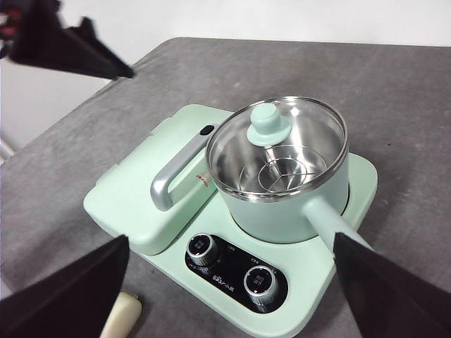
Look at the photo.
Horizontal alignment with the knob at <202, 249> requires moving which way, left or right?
My answer: left.
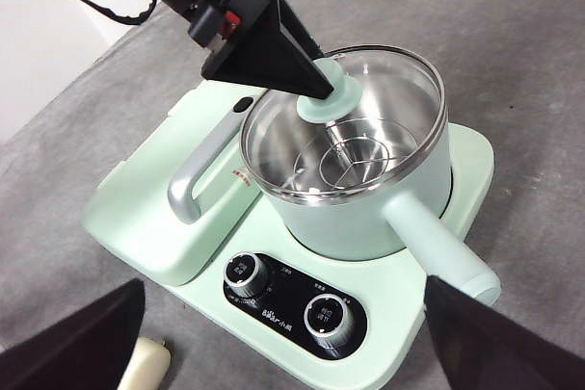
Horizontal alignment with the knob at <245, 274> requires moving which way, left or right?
My answer: left.
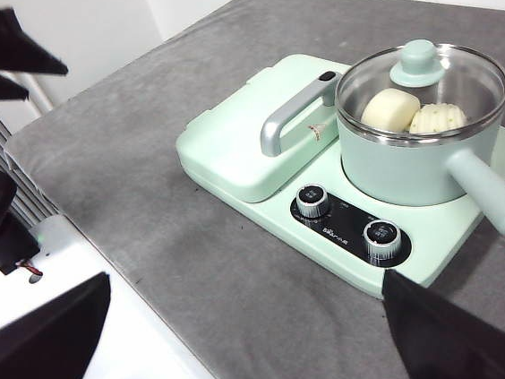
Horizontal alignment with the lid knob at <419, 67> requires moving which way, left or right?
My answer: right.
